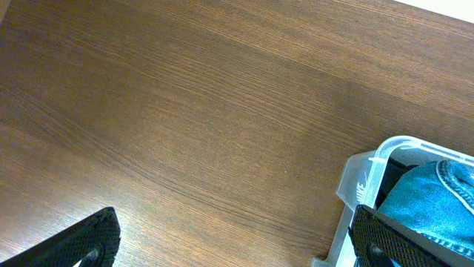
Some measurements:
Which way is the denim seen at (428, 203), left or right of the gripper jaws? Right.
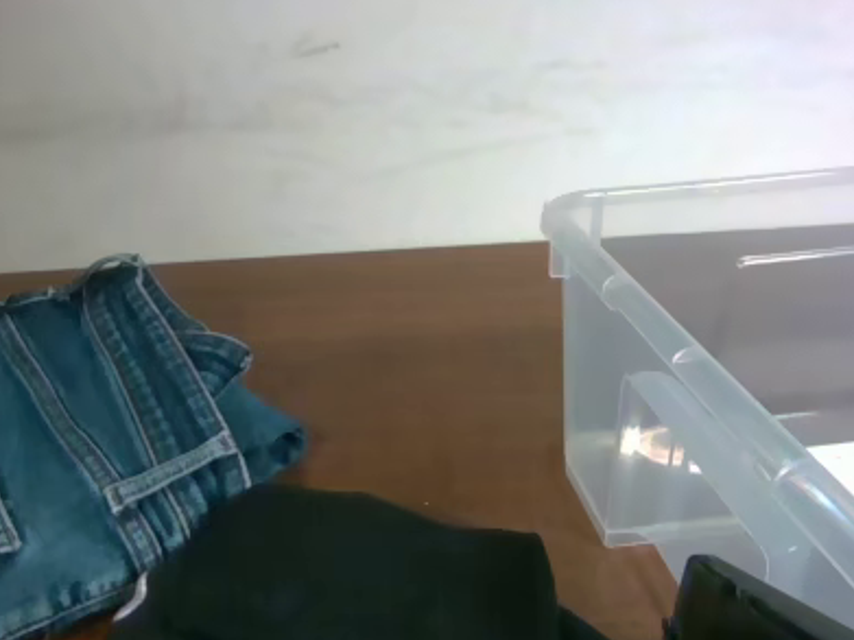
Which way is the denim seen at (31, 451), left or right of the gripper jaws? Left.
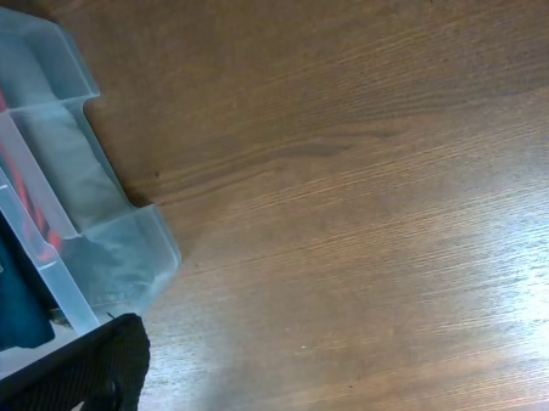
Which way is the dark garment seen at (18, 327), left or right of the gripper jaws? Left.
